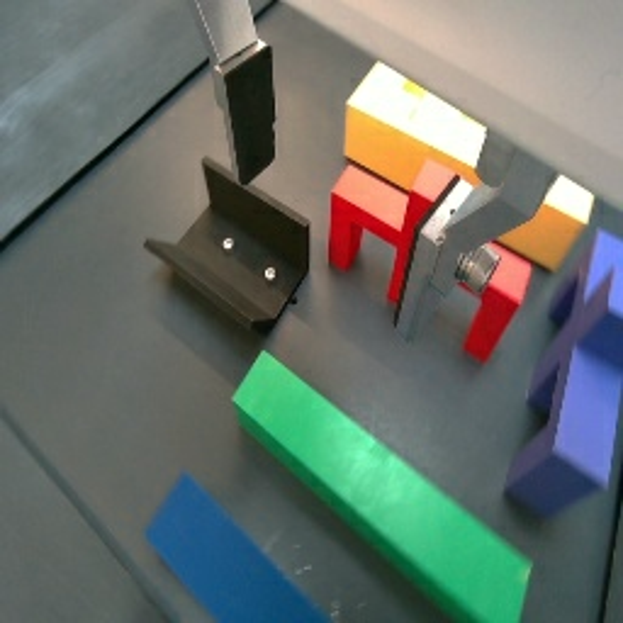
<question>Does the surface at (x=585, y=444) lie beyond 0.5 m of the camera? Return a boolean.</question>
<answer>False</answer>
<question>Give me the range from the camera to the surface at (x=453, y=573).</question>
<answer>Close to 0.222 m.</answer>
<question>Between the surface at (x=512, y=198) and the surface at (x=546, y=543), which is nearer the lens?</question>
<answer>The surface at (x=512, y=198) is the nearer one.</answer>
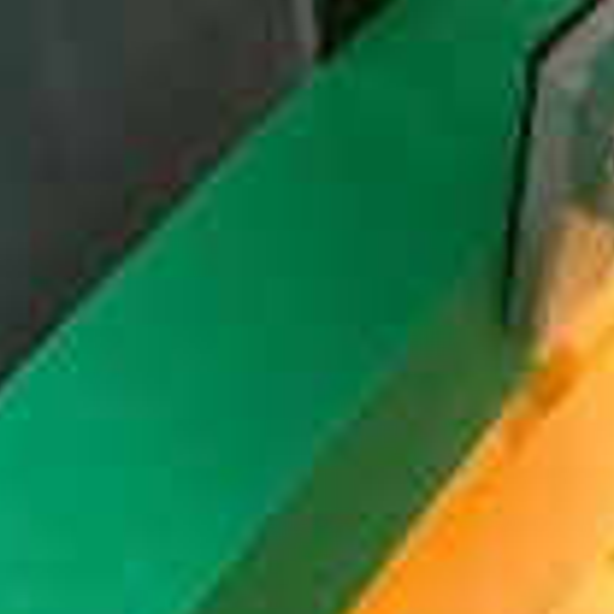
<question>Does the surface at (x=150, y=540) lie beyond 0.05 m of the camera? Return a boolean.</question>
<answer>True</answer>
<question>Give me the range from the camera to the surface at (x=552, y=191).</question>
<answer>Close to 0.113 m.</answer>
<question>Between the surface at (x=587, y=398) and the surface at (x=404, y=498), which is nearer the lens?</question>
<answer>The surface at (x=404, y=498) is the nearer one.</answer>
